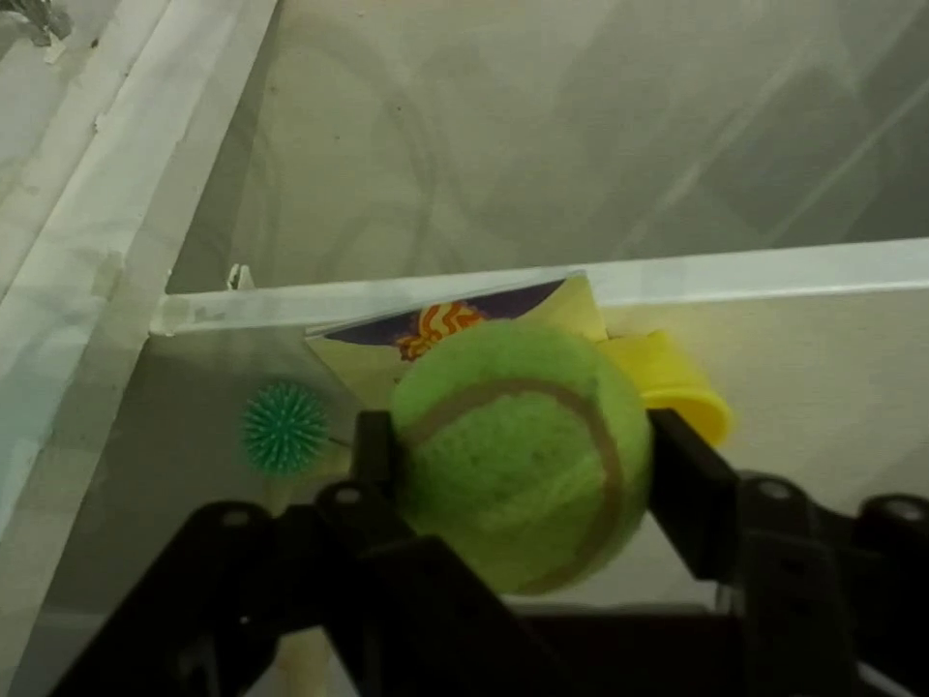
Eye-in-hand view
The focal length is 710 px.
Quick one: is the green spiky ball @ column 284, row 414 under 6.8 cm wide?
Answer: yep
So how far away from us is the green spiky ball @ column 284, row 414 in this picture? Reply in plain English.
Answer: Depth: 28.6 cm.
The yellow-green tennis ball @ column 517, row 408 is how far from the camera? Reply in plain English.
Answer: Looks like 15.2 cm.
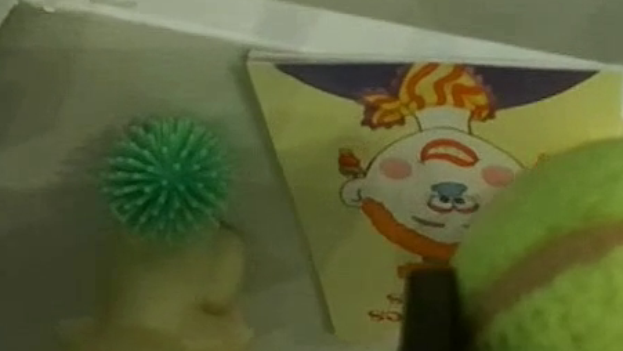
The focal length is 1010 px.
So how far away from us is the green spiky ball in this picture? Reply in plain English.
Answer: Depth: 29.2 cm.
